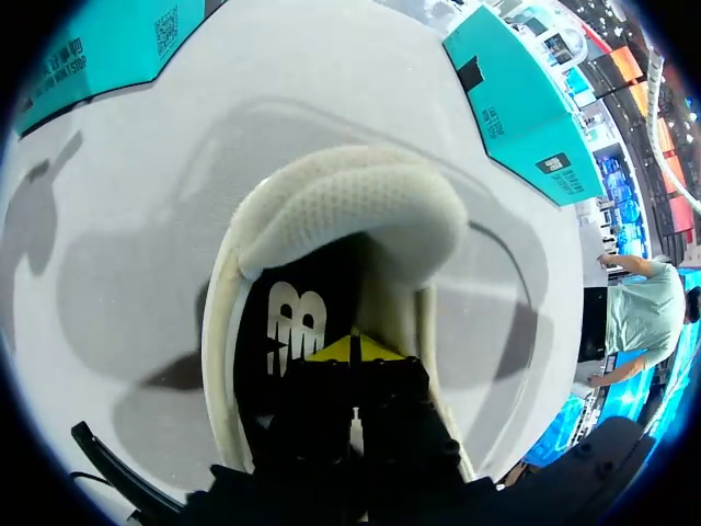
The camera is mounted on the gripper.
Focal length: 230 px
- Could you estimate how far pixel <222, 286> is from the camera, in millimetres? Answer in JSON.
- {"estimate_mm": 74}
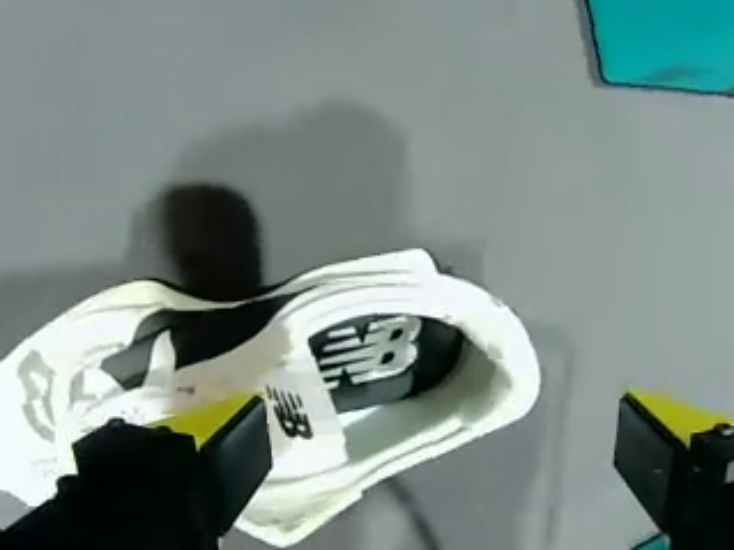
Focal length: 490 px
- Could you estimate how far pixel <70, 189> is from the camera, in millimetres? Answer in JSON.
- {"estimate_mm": 236}
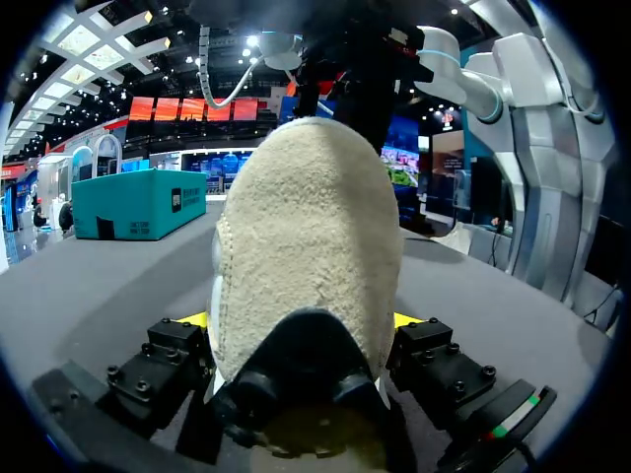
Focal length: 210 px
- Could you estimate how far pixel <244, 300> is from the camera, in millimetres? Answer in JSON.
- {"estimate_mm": 61}
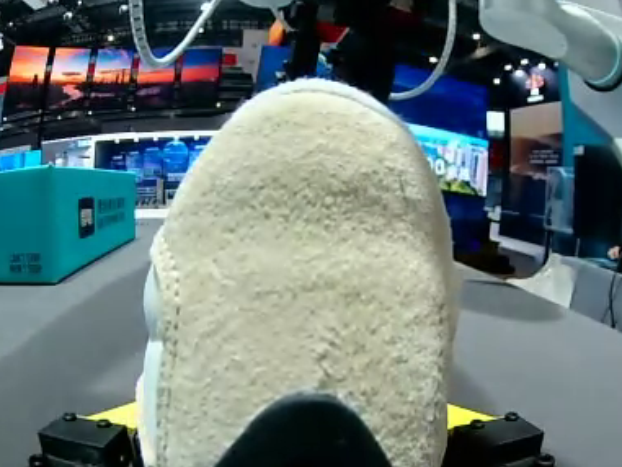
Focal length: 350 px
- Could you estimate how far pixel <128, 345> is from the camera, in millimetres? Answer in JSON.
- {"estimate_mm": 207}
